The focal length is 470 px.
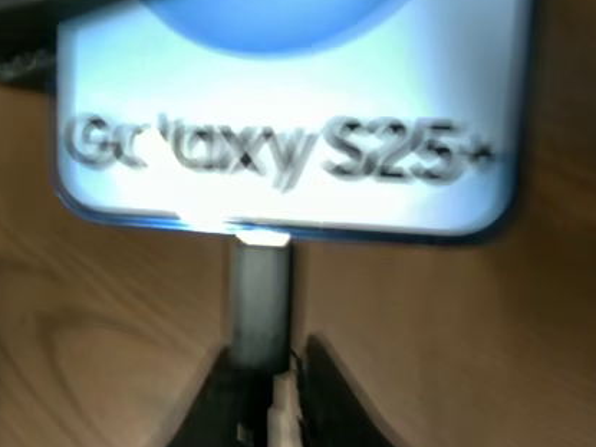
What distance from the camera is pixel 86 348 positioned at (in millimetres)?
315

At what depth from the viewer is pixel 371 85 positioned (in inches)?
2.60

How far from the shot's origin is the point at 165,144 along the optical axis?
2.81 inches

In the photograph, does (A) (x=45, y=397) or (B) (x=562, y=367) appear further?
(A) (x=45, y=397)

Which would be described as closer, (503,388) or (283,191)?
(283,191)

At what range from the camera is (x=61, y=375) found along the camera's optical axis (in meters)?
0.313

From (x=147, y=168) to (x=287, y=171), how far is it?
0.023 metres

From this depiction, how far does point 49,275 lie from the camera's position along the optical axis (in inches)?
13.27

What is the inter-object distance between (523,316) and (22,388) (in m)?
0.331

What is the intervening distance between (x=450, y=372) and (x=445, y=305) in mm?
38

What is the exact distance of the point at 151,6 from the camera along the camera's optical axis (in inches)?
2.73

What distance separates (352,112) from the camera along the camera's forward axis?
0.219 feet

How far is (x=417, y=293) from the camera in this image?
0.937 ft

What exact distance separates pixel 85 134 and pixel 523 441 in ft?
0.887

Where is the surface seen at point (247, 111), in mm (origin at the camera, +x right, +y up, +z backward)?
(-8, 17, -69)

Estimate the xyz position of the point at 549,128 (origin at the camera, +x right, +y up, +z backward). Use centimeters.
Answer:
(15.5, 5.9, -29.8)

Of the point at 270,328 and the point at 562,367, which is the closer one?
the point at 270,328
